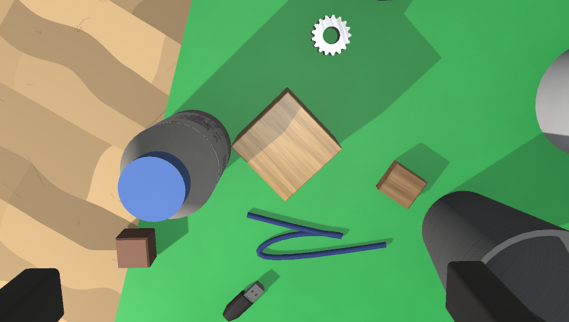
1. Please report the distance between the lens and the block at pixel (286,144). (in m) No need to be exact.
0.28 metres
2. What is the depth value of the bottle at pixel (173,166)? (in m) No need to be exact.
0.22 metres
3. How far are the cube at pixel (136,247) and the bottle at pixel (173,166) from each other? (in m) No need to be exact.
0.12 metres
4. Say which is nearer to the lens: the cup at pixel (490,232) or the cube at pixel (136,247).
the cup
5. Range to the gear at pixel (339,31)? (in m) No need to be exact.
0.29 metres
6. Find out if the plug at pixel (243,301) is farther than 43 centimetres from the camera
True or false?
false
